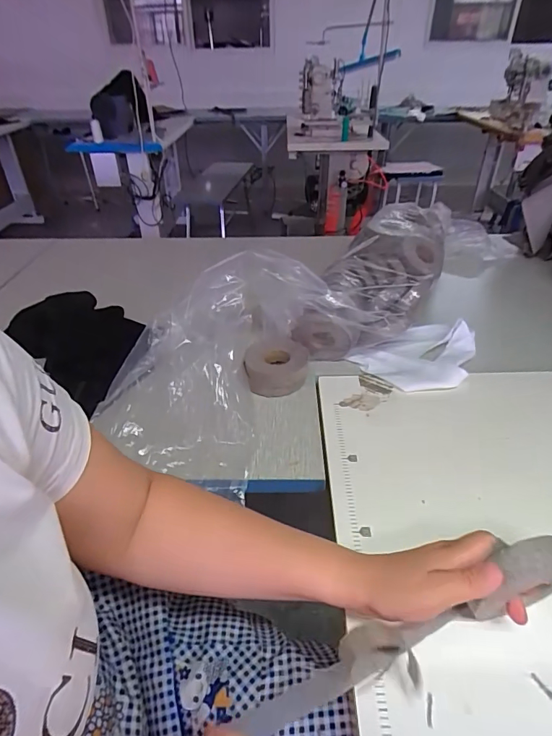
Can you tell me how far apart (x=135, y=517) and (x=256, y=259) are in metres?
0.365

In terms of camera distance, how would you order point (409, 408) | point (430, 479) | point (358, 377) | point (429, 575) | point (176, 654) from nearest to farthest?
point (429, 575) < point (176, 654) < point (430, 479) < point (409, 408) < point (358, 377)

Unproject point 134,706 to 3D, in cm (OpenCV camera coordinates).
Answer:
(-12.2, 29.0, 36.6)

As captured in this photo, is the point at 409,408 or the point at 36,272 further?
the point at 36,272

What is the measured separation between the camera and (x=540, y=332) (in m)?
0.804

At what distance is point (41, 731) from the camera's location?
0.757ft

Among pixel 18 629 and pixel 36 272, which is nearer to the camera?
pixel 18 629

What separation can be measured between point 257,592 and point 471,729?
183mm

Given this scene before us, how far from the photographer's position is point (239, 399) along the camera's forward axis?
1.967 feet

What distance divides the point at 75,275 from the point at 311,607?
102.3 cm

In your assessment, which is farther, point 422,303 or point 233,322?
point 422,303

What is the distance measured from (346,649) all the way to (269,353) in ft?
1.332

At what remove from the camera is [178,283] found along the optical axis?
1.171 meters

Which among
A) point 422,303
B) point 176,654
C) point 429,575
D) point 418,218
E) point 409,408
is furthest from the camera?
point 418,218

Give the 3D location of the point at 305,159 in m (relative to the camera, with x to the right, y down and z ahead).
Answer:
(0.181, -1.255, 2.577)

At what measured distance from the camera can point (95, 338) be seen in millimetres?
699

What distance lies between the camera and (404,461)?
51.0 cm

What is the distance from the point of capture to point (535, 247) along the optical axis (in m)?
1.019

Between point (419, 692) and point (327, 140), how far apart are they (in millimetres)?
2588

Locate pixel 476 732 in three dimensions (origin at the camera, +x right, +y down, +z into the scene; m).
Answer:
(0.146, 0.266, 0.312)

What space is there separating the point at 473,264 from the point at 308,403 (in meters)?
0.619

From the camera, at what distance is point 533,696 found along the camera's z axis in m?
0.328

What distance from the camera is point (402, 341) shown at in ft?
2.375
